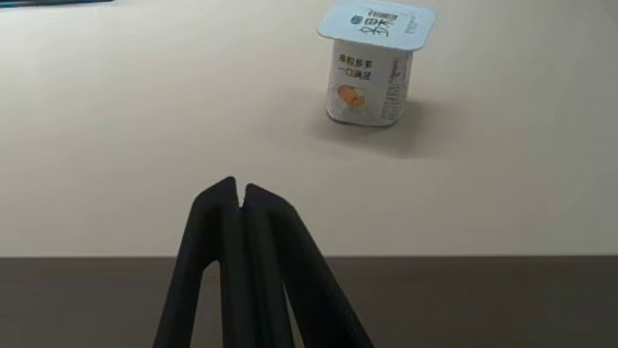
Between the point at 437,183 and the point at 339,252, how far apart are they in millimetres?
86

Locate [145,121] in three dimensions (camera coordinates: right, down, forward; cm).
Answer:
(-10.6, -3.4, 45.3)

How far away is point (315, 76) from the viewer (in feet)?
1.681

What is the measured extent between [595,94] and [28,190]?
0.380 meters

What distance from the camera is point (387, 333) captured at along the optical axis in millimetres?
419

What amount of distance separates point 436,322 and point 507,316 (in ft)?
0.130

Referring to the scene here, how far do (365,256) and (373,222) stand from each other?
1.07 inches

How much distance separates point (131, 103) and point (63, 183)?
0.092m

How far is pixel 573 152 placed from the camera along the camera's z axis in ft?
1.545

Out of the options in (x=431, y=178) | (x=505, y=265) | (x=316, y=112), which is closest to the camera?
(x=505, y=265)

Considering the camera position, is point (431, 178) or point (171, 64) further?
point (171, 64)

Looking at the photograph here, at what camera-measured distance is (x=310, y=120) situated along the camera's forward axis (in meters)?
0.470

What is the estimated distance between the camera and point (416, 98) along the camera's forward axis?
503 mm

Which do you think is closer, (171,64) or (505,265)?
(505,265)

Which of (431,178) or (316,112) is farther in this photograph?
(316,112)

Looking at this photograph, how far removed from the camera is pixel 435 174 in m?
0.439

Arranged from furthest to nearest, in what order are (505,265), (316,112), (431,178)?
(316,112), (431,178), (505,265)

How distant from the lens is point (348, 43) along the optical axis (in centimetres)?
43.3

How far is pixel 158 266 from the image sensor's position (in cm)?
36.2

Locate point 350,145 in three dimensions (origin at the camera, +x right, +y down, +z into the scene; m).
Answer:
(0.023, -0.017, 0.453)

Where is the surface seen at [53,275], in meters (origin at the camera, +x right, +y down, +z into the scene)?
(-0.135, 0.053, 0.357)

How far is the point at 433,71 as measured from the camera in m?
0.534

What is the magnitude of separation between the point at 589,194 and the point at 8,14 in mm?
436
